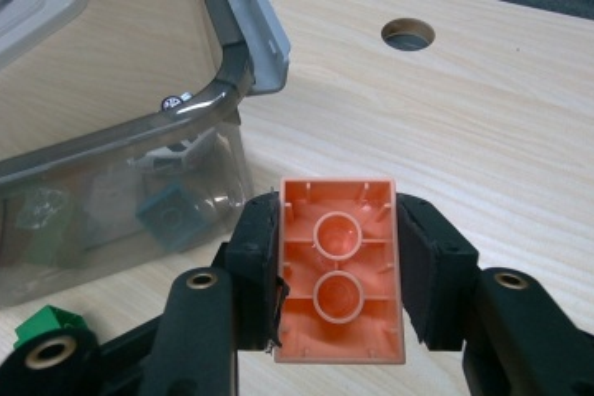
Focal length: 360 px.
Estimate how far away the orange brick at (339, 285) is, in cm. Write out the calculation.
Physical span ≈ 4.6 cm
Edges: (339, 180), (339, 362)
Span in the image = 362 - 180 = 182 px
Distance = focal length * physical span / span in the image = 360 * 4.6 / 182 = 9.1 cm
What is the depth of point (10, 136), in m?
0.306
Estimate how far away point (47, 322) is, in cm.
19.6
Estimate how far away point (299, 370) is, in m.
0.201
